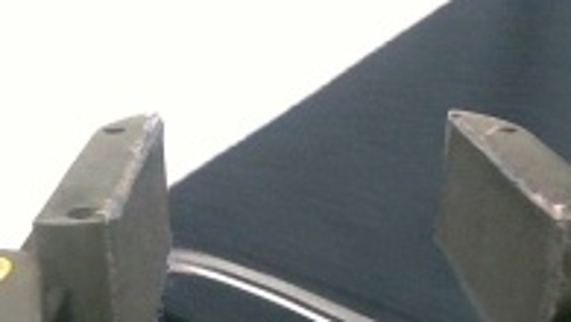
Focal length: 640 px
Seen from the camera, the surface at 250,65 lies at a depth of twenty-two centimetres.
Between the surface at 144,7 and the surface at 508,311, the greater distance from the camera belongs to the surface at 144,7.
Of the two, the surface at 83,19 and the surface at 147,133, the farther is the surface at 83,19.
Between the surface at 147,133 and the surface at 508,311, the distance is six centimetres.
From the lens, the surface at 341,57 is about twenty-three centimetres away.
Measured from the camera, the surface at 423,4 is twenty-five centimetres away.
